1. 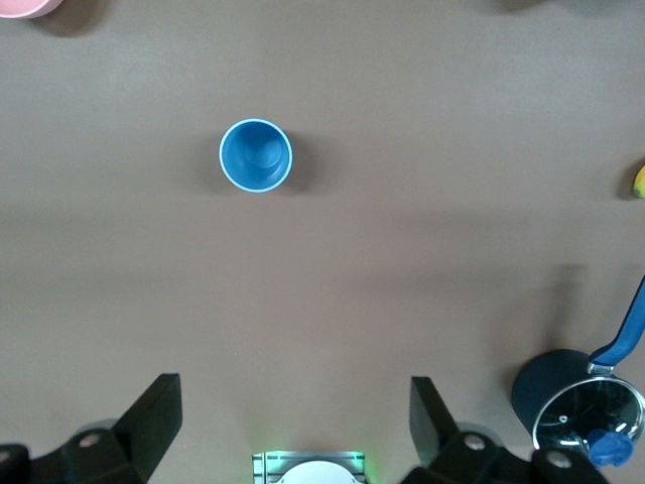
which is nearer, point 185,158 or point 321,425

Point 185,158

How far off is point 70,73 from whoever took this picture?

48.9 cm

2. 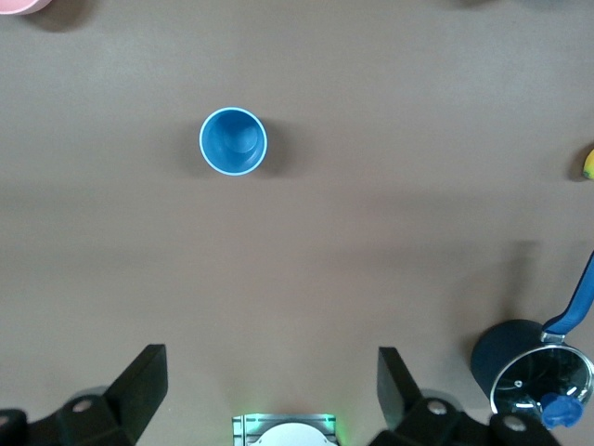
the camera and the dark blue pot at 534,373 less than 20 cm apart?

Nope

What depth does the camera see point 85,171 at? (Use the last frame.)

53.0 cm

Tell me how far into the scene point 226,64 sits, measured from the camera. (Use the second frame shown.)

49.3 cm

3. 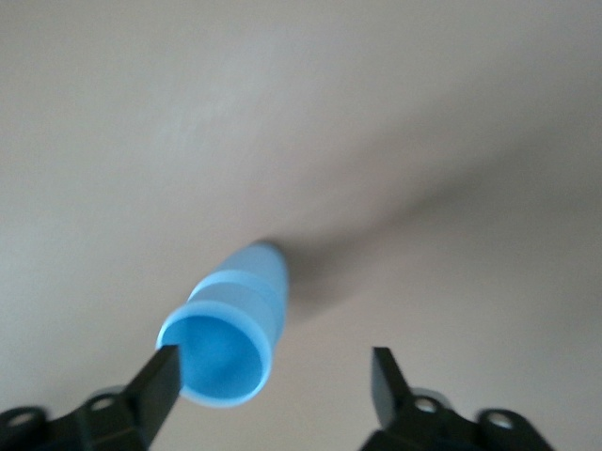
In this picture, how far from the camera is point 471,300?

37.8 cm

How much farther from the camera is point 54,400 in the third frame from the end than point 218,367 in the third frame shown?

40.2 cm

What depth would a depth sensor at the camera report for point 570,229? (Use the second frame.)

58.6 cm

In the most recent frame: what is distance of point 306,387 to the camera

42.7 cm

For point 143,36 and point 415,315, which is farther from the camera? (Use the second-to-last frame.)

Point 415,315

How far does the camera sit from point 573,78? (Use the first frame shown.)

51.1 cm

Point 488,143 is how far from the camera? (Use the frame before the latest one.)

53.8 cm

